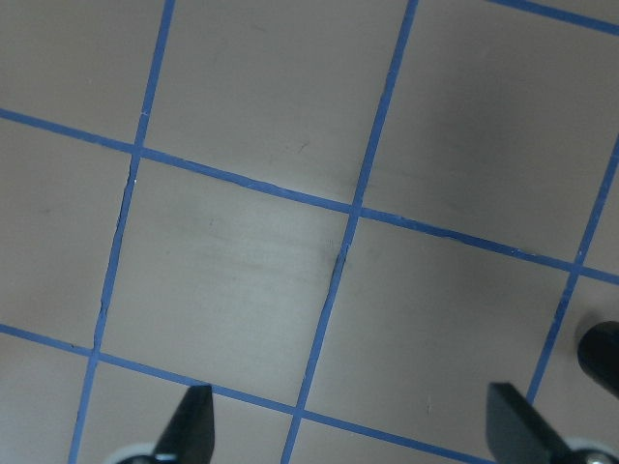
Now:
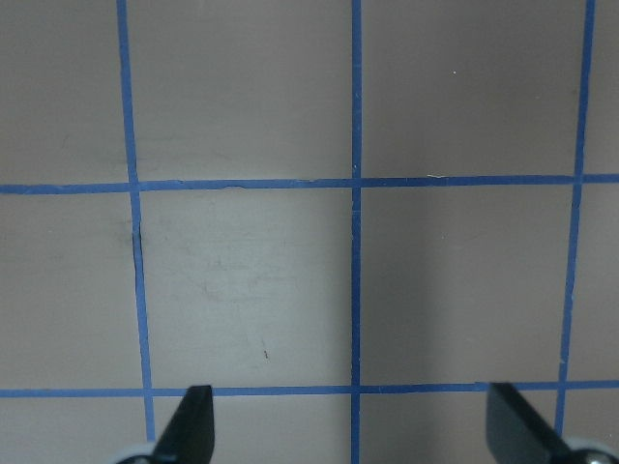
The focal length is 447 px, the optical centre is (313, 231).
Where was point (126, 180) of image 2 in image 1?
[349, 202]
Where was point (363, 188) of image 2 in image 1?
[580, 277]
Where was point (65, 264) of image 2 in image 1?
[261, 265]
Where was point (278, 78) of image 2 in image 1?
[533, 147]
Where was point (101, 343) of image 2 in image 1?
[269, 351]
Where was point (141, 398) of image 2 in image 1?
[290, 416]
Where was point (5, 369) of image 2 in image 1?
[166, 349]
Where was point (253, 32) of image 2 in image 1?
[525, 96]
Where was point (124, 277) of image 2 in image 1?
[314, 294]
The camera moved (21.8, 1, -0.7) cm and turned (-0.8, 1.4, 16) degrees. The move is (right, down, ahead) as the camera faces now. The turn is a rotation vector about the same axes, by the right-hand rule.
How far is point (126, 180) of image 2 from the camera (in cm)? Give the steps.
Match in image 1: (349, 202)
Lens distortion: small
Corrected for the turn = (349, 202) rotated by (0.8, -1.4, -16) degrees = (328, 189)
Shift in x = 328 − 126 = 202 px
Pixels from centre = 328 − 313 = 15 px
Depth = (focal length × move right − pixels from centre × move ahead) / shift = (447 × 21.8 − 15 × (-0.7)) / 202 = (9744.6 − (-10.5)) / 202 = 9755.1 / 202 = 48.3 cm
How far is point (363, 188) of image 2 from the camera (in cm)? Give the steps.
Match in image 1: (580, 277)
Lens distortion: small
Corrected for the turn = (580, 277) rotated by (0.8, -1.4, -16) degrees = (567, 197)
Shift in x = 567 − 363 = 204 px
Pixels from centre = 567 − 313 = 254 px
Depth = (focal length × move right − pixels from centre × move ahead) / shift = (447 × 21.8 − 254 × (-0.7)) / 204 = (9744.6 − (-177.8)) / 204 = 9922.4 / 204 = 48.6 cm
